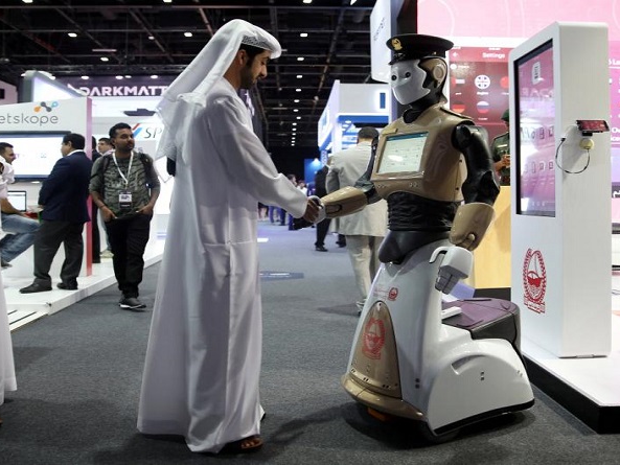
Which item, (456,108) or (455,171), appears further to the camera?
(456,108)

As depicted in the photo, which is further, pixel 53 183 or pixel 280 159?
pixel 280 159

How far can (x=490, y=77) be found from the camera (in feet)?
21.6

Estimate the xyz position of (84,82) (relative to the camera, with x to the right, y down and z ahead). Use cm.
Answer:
(-601, -401, 1605)

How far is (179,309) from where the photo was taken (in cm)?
235

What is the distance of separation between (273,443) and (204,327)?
590mm

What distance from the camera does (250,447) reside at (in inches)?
91.7

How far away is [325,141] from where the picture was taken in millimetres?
17768

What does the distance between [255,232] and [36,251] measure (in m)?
4.29

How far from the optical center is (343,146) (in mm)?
13496

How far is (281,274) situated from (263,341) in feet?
12.5

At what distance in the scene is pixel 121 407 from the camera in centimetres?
290

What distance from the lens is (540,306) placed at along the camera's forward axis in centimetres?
350

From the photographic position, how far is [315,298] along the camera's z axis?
20.3 ft

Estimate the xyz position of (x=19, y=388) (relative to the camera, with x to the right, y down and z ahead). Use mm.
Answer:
(-1544, 828, 3200)

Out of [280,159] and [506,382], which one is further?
[280,159]

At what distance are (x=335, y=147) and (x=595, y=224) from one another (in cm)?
1123

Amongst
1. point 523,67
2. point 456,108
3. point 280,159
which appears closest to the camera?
point 523,67

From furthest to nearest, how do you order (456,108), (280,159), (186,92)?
1. (280,159)
2. (456,108)
3. (186,92)

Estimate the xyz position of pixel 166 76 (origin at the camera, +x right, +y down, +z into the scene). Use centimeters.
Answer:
(-401, -436, 1689)

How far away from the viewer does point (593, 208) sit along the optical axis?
3.21m

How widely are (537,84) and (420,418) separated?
2.20 meters

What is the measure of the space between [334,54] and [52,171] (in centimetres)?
1291
